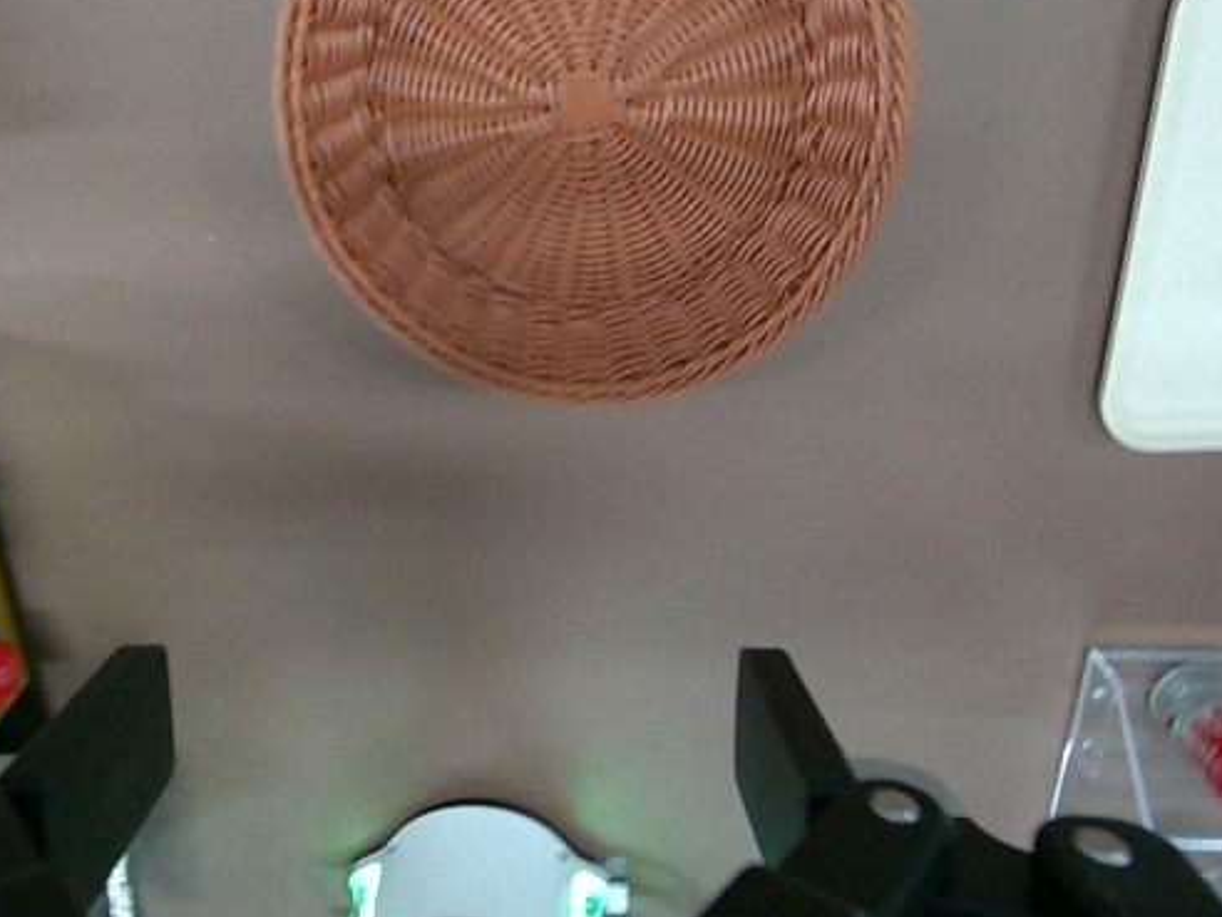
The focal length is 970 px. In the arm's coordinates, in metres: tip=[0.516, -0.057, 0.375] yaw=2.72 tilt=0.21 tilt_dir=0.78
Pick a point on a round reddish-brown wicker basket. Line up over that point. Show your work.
Round reddish-brown wicker basket: pixel (592, 65)
Spot straight below the gripper: (558, 205)
Offset right in the image ≈ 0.018 m
Offset up in the image ≈ 0.070 m
Image right, in the arm's axes = (cos(yaw), sin(yaw)) = (cos(2.72), sin(2.72)) = (-0.912, 0.409)
Image up, in the arm's axes = (-sin(yaw), cos(yaw)) = (-0.409, -0.912)
Move = offset right * image right + offset up * image up = 0.018 * (-0.912, 0.409) + 0.070 * (-0.409, -0.912) = (-0.045, -0.056) m
New position = tip + move = (0.516, -0.057) + (-0.045, -0.056) = (0.471, -0.113) m
Length of the move = sqrt((-0.045)^2 + (-0.056)^2) = 0.072 m
Lined up before moving (within 0.02 m)? 0.072 >= 0.02, so no
